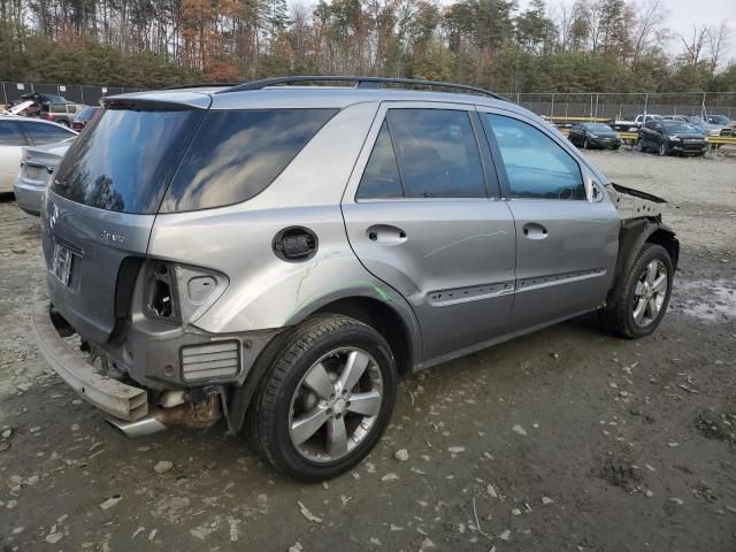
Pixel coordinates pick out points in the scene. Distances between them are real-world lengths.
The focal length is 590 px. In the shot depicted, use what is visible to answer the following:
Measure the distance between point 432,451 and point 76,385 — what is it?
173 cm

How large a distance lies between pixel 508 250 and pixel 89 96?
53.6 m

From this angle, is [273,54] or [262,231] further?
[273,54]

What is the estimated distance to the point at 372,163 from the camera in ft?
9.30

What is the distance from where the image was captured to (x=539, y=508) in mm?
2664

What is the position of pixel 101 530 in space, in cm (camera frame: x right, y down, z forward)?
(-111, 106, 246)

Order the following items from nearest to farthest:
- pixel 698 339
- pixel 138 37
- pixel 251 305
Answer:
pixel 251 305, pixel 698 339, pixel 138 37

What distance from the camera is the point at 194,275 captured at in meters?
2.30

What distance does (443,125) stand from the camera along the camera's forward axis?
3.21m

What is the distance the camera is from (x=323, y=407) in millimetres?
2664

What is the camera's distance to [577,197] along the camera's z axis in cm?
393

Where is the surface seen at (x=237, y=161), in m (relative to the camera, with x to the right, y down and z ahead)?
(-0.54, -0.47, 2.46)

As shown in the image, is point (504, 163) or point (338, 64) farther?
point (338, 64)

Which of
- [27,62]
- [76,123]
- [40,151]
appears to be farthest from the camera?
[27,62]

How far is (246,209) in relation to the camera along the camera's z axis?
2424mm

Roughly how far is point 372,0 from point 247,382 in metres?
69.0

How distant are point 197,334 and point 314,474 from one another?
2.94ft

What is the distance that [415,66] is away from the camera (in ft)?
205

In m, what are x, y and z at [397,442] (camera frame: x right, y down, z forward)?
(0.16, 0.88, 3.14)

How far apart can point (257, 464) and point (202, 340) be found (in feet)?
3.01

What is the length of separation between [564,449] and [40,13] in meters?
82.6

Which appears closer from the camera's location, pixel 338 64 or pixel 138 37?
pixel 338 64

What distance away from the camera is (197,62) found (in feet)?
199
